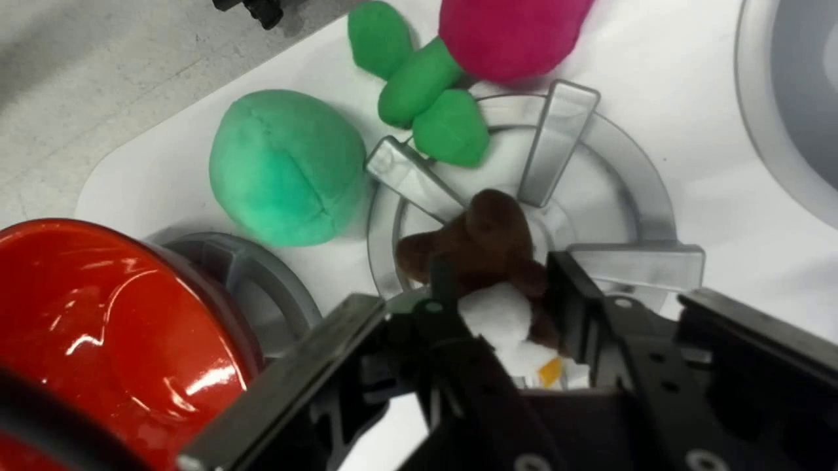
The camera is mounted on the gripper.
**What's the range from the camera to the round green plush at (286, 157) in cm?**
Approx. 17.8 centimetres.

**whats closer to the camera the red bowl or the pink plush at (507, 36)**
The pink plush.

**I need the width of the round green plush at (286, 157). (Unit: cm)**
Approx. 6.3 centimetres.

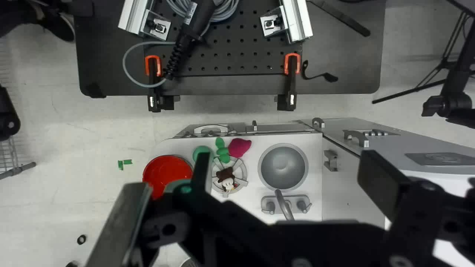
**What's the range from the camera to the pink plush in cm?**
Approx. 85.0 centimetres.

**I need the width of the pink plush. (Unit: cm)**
Approx. 6.7 centimetres.

